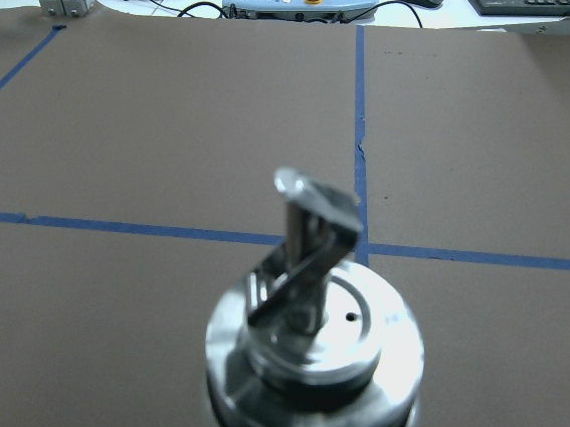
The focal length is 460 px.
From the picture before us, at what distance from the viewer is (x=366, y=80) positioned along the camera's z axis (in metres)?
0.527

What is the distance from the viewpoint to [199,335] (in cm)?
29.4

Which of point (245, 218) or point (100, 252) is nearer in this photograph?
point (100, 252)

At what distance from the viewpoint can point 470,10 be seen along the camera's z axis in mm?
929

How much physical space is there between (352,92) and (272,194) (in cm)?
18.5

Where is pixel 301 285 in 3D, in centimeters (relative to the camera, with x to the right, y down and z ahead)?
(0.5, 2.2, 13.9)

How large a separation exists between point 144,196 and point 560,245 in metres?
0.329

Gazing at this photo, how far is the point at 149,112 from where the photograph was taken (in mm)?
477

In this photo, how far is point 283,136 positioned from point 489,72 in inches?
10.66

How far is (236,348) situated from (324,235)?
74mm

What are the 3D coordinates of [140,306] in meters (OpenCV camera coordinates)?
(-0.097, 0.063, 0.309)

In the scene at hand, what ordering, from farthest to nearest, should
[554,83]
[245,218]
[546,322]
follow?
[554,83]
[245,218]
[546,322]

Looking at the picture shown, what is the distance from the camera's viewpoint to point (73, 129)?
45.4cm

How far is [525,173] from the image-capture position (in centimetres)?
41.4

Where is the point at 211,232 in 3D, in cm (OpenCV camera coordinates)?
(-5.7, 1.5, 35.8)

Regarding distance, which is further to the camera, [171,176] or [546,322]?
[171,176]

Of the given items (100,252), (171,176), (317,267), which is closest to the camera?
(317,267)

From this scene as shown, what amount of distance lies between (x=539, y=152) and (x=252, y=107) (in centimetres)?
28.0

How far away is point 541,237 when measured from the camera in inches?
14.18

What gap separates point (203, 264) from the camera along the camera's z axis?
0.335m

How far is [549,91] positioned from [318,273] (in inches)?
19.55

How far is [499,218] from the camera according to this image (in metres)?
0.373

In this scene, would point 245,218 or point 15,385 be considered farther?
point 245,218
